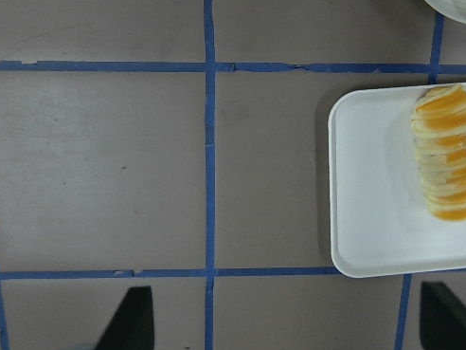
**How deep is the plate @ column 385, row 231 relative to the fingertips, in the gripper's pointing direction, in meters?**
0.348 m

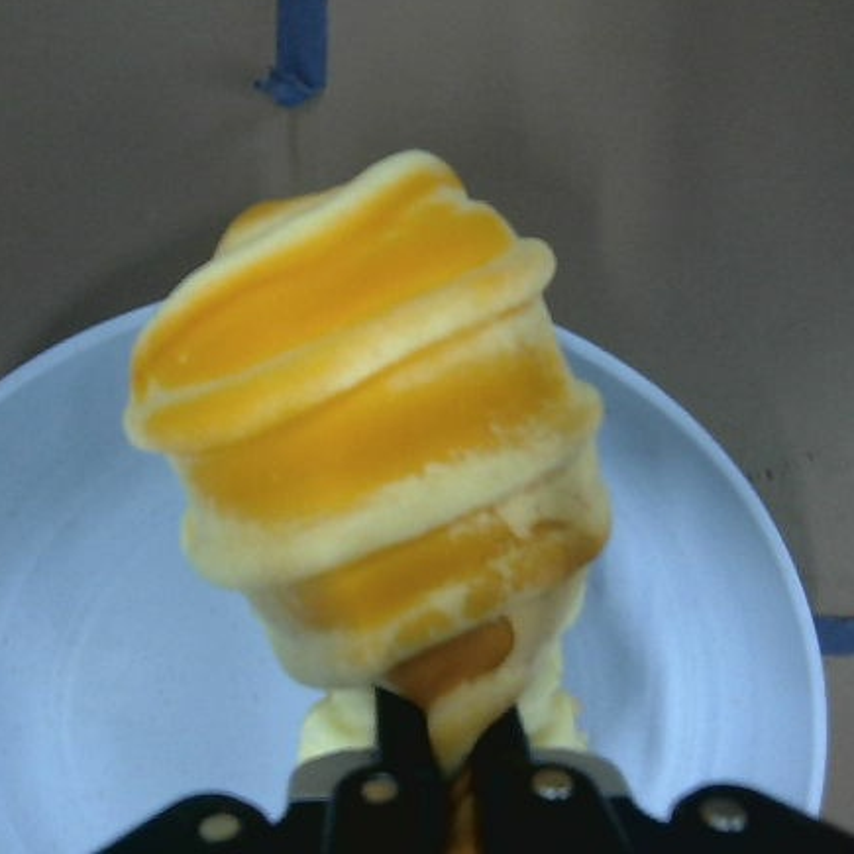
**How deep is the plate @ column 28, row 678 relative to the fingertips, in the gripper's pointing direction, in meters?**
0.030 m

